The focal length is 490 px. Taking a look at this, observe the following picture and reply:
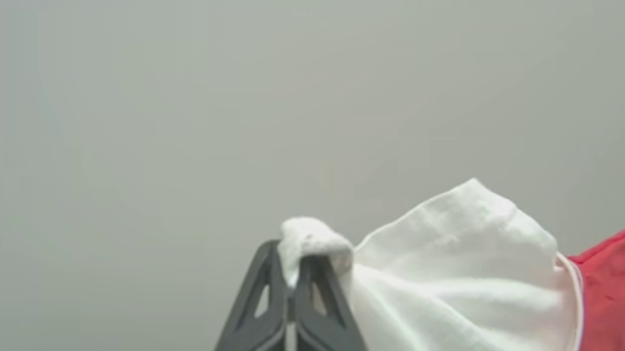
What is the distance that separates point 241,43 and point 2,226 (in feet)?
1.06

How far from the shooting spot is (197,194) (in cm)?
54.6

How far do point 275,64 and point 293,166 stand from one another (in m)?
0.12

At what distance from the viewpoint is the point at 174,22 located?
49.8 centimetres

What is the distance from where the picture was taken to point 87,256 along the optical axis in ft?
1.72

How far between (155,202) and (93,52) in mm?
169

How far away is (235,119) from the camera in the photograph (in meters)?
0.54

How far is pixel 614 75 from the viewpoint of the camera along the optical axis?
0.65 m

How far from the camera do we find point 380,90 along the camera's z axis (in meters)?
0.57

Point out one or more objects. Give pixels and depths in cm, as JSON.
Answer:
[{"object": "pale wall panel", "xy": [332, 81], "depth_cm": 55.7}]

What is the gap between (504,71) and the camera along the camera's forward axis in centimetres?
60.8

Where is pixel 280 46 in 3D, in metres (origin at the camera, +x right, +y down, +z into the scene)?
(-0.035, -0.138, 0.532)

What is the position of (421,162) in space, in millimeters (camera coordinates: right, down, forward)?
(132, -16, 612)

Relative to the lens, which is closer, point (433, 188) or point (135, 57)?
point (135, 57)

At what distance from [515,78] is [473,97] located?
5.8 cm

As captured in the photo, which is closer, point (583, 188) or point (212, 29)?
point (212, 29)

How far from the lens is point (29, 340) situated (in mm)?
537
